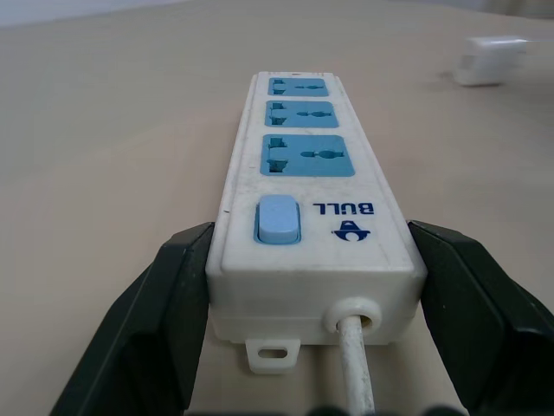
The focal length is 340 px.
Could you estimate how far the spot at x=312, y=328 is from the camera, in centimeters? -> That's 9.6 cm.
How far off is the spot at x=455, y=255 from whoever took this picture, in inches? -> Close to 2.9 in.
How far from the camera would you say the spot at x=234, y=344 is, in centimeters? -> Around 11.0 cm.
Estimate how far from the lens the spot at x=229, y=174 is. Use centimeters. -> It's roughly 11.9 cm from the lens.
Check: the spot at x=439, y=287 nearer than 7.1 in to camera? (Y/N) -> Y
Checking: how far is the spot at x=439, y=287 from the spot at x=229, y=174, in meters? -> 0.073 m
